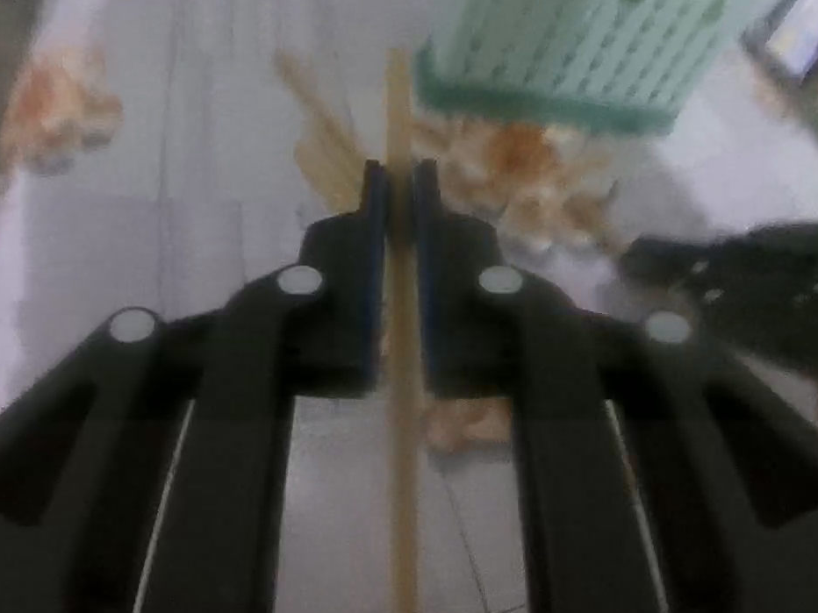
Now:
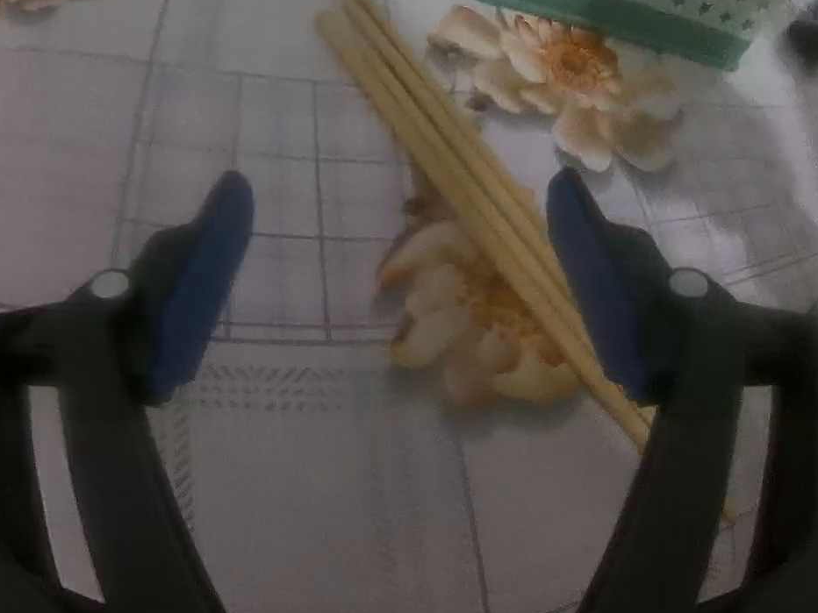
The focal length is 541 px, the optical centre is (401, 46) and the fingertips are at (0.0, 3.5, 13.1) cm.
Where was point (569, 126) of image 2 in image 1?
[513, 218]
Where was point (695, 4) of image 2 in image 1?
[623, 90]
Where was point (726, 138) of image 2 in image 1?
[659, 203]
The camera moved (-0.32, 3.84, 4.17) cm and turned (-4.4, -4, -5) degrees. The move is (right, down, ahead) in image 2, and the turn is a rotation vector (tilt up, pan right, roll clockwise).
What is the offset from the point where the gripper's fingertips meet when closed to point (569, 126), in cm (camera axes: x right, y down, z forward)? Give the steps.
In image 1: (513, 218)
Lens distortion: too large to triangulate
Estimated depth ≈ 22.4 cm
Right of the camera ≈ 7.2 cm
Down from the camera ≈ 3.5 cm
From the fingertips = (right, down, depth) - fingertips = (7.2, 3.5, 22.4) - (0.0, 3.5, 13.1) = (7.2, 0.0, 9.3) cm
If I closed now, would that point be between the fingertips? no
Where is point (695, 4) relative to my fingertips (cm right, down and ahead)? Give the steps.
In image 1: (623, 90)
Lens distortion: too large to triangulate
Estimated depth ≈ 26.3 cm
Right of the camera ≈ 16.0 cm
Down from the camera ≈ -2.3 cm
From the fingertips = (right, down, depth) - fingertips = (16.0, -2.3, 26.3) - (0.0, 3.5, 13.1) = (16.0, -5.8, 13.2) cm
If I closed now, would that point be between the fingertips? no
